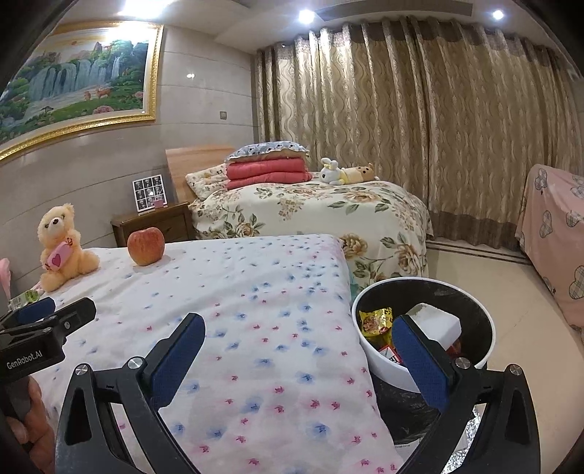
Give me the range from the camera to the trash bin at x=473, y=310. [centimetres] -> around 24.0 centimetres
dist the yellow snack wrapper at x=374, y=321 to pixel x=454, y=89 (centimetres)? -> around 208.4 centimetres
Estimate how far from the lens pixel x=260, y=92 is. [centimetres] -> around 206.3 centimetres
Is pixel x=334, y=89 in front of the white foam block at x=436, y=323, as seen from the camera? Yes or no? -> no
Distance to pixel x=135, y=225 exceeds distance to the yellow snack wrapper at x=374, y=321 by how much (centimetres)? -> around 82.2 centimetres
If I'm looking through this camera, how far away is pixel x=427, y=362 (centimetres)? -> around 6.9 centimetres
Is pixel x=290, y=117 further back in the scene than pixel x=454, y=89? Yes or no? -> yes
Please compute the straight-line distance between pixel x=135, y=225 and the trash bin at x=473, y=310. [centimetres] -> around 151.8 centimetres
